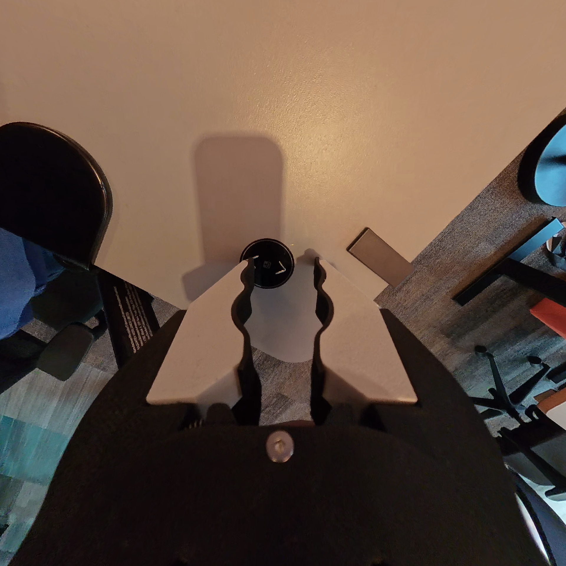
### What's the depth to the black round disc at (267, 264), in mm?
About 148 mm

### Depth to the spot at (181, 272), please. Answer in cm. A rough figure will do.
About 15 cm

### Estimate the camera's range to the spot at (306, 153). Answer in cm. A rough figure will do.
About 12 cm

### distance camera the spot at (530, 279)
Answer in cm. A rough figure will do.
About 106 cm

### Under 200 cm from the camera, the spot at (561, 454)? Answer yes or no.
Yes

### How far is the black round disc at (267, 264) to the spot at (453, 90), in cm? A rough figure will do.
About 12 cm

